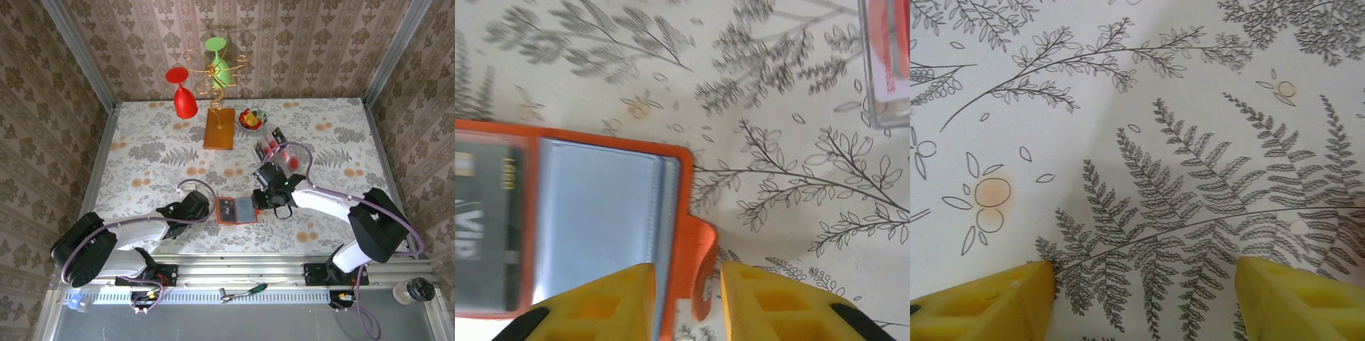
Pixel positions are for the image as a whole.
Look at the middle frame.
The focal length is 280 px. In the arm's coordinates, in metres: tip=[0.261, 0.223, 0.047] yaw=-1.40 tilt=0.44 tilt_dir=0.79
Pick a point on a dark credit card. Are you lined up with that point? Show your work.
Dark credit card: pixel (483, 234)
Going straight down, the gripper lands at: (706, 243)
Error right in the image: about -0.107 m
Error up in the image: about 0.002 m
Image right, in the arm's axes = (cos(yaw), sin(yaw)) = (cos(-1.40), sin(-1.40)) = (0.170, -0.985)
Image up, in the arm's axes = (-sin(yaw), cos(yaw)) = (0.985, 0.170)
Move = error right * image right + error up * image up = -0.107 * (0.170, -0.985) + 0.002 * (0.985, 0.170) = (-0.016, 0.106) m
Target = tip + move = (0.261, 0.223) + (-0.016, 0.106) = (0.245, 0.329) m
Length of the move = sqrt((-0.016)^2 + 0.106^2) = 0.107 m
Lined up (within 0.02 m)? 0.107 >= 0.02, so no
